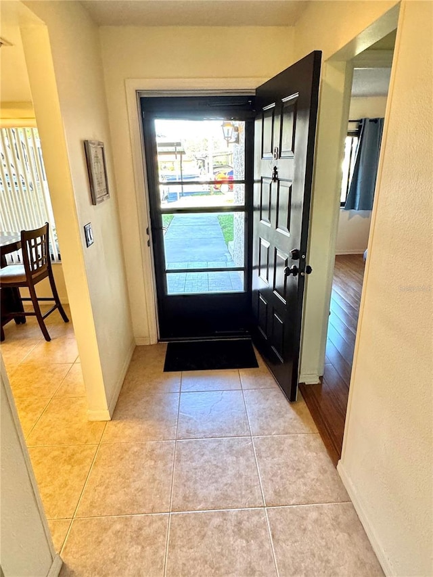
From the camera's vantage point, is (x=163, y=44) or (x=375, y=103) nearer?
(x=163, y=44)

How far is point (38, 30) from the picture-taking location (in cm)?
146

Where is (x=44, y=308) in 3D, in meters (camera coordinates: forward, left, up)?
(3.77, 1.97, -0.23)

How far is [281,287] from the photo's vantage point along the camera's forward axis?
216 cm

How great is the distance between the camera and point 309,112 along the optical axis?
1627 mm

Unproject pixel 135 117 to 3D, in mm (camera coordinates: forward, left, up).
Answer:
(2383, 588, 1244)

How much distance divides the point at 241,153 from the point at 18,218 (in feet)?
8.88

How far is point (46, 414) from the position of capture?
220 centimetres

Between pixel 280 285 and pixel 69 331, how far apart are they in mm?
2284

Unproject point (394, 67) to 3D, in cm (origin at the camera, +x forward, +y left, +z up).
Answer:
(112, -61, 76)

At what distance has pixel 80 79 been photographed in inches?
72.4

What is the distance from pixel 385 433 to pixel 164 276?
2.11 m

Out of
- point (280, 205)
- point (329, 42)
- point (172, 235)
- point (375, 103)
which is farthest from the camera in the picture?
point (375, 103)

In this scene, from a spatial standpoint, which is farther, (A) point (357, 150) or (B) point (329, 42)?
(A) point (357, 150)

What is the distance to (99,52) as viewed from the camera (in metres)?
2.19

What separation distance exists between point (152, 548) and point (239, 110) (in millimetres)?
2721

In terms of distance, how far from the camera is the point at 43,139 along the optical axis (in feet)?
5.24

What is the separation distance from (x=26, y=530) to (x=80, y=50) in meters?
2.31

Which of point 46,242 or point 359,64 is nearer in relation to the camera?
point 359,64

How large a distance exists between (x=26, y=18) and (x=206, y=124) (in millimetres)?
1369

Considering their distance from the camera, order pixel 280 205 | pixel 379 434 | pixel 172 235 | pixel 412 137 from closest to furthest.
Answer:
pixel 412 137 → pixel 379 434 → pixel 280 205 → pixel 172 235

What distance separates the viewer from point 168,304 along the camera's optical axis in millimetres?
2994

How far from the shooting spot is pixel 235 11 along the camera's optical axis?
2004mm
